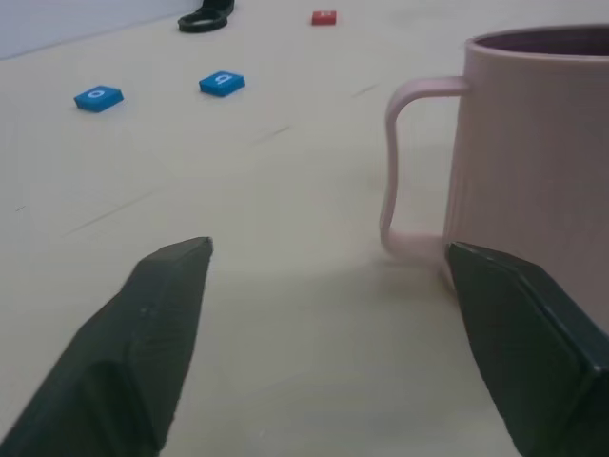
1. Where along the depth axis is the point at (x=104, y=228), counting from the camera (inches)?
Looks like 9.2 inches.
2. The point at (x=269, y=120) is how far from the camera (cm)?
Estimated at 33.2 centimeters.
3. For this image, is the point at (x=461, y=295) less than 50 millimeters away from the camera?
no
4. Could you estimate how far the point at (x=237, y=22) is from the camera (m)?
Estimated at 0.594 meters.
